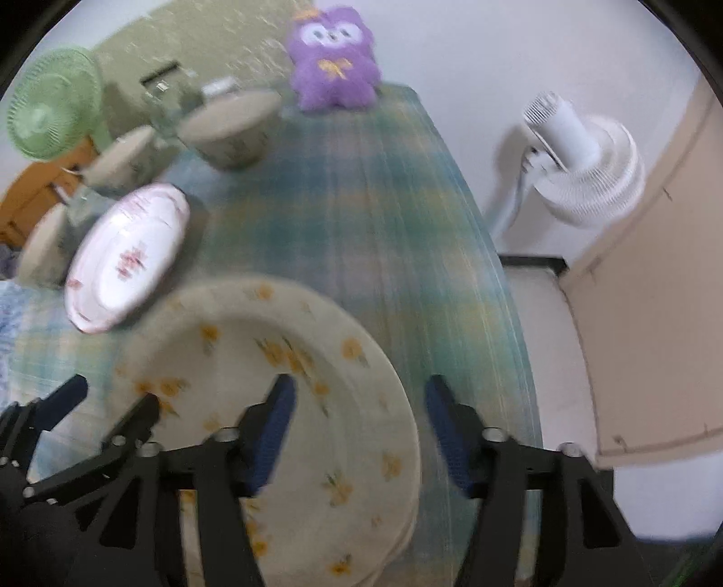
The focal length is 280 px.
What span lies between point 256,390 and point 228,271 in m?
0.11

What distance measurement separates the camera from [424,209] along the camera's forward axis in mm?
249

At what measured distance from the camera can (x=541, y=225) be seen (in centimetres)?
83.2

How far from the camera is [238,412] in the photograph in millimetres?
155

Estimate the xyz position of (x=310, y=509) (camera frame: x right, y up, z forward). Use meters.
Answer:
(-0.025, -0.101, 0.112)

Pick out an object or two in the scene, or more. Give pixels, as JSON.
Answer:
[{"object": "white fan", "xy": [583, 163]}]

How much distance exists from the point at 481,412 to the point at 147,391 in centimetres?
22.8

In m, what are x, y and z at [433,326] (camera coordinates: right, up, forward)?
(0.054, -0.012, 0.198)

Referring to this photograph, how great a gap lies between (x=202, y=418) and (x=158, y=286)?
13.8 cm

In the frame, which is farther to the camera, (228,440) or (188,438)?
(188,438)

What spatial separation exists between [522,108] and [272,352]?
706 mm

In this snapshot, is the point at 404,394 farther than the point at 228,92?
No

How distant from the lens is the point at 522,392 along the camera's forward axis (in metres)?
0.18

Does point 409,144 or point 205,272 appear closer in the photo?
point 205,272

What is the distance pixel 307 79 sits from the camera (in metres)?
0.30

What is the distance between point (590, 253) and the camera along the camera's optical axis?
2.723 feet

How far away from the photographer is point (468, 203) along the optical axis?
256 millimetres

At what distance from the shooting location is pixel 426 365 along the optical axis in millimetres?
185
